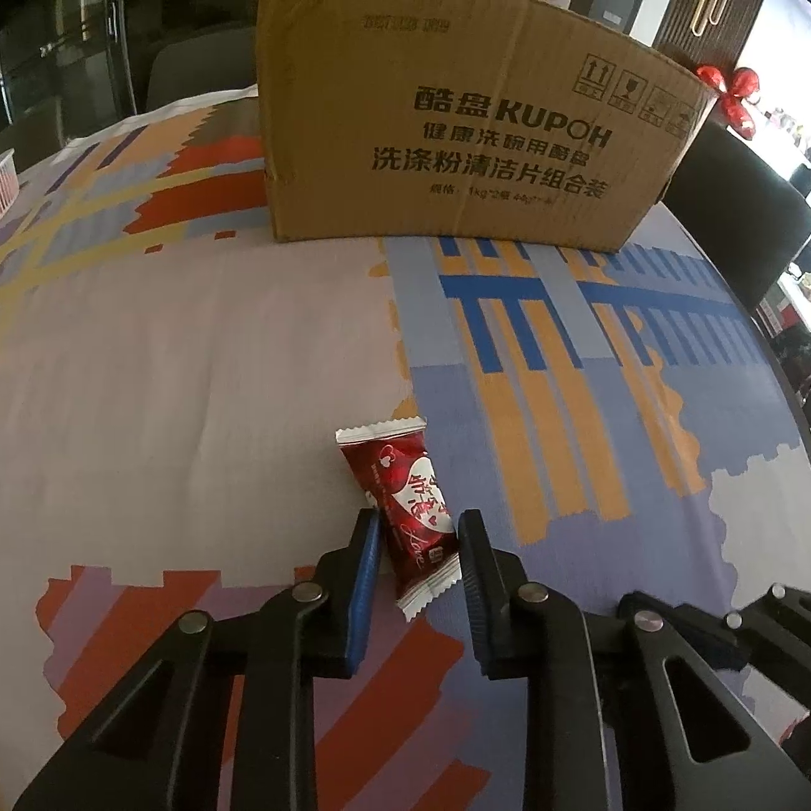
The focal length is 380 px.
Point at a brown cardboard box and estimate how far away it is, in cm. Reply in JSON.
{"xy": [508, 119], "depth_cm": 13.1}
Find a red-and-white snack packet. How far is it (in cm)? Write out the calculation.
Pixel: (387, 454)
Edge pixels: (378, 423), (441, 592)
Size in the image = sqrt((441 - 378)**2 + (592 - 423)**2) = 180 px
Real size ~ 6.1 cm
Depth = focal length * real size / size in the image = 380 * 6.1 / 180 = 12.9 cm
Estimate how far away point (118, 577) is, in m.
0.104
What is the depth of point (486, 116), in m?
0.130
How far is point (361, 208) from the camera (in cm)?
17.4
